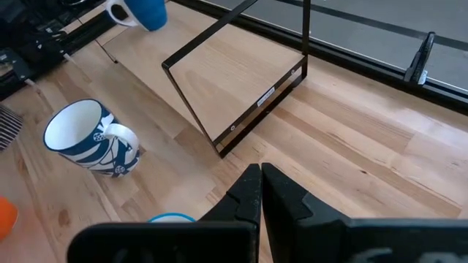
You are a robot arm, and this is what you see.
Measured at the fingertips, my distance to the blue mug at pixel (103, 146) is 27 centimeters.
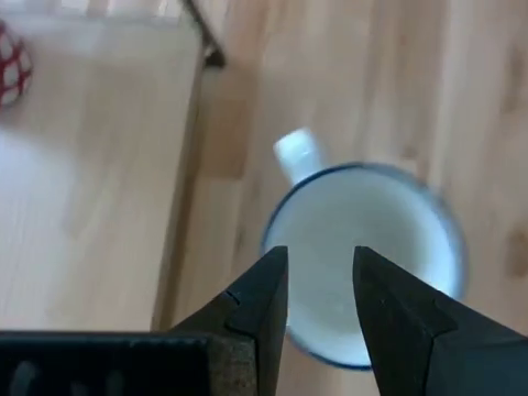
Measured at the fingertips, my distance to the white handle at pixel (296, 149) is 8 centimeters.
